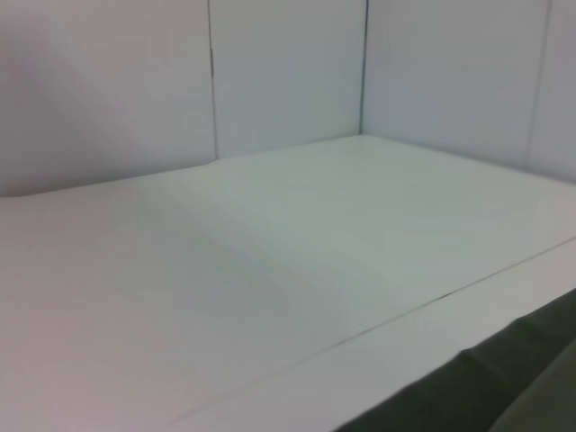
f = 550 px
- For this image, is the point at 357,112 less than 82 centimetres away from the camera?
- no
- Of the point at 53,314 and the point at 273,141, which sits deeper in the scene?
- I think the point at 273,141.
- I'd like to know the distance between the point at 357,112 and the point at 557,211.
- Just about 50.9 centimetres.
- Would you say the point at 418,20 sits under 200 centimetres away from the camera?
- yes
- As seen in the photo, which lies farther from the camera: the point at 557,211 or the point at 392,169?
- The point at 392,169 is more distant.
- Estimate the distance between the camera and the point at 567,310.
- The camera is 51.0 centimetres from the point at 567,310.
